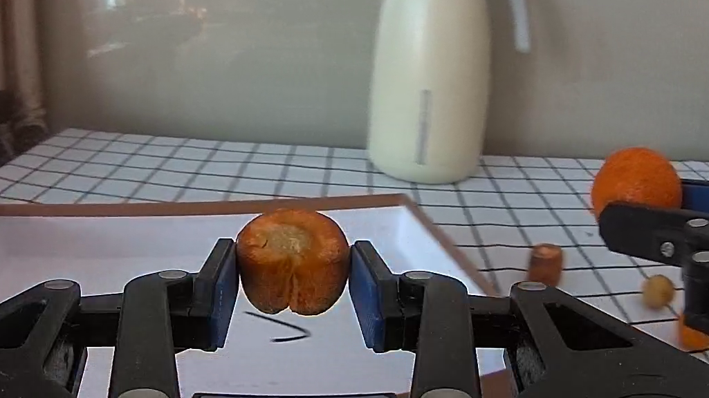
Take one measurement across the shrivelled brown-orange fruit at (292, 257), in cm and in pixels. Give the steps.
True span ~ 2.9 cm
Edge pixels: (290, 309), (294, 209)
Span in the image = sqrt((294 - 290)**2 + (309 - 209)**2) = 100 px
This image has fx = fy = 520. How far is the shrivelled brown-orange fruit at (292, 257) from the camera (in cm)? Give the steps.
Depth = focal length * true span / span in the image = 520 * 2.9 / 100 = 15.1 cm
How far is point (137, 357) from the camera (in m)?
0.071
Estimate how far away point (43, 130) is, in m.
0.721
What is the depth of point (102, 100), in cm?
72.5
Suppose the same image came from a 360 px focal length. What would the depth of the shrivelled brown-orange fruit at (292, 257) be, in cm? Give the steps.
Depth = focal length * true span / span in the image = 360 * 2.9 / 100 = 10.4 cm
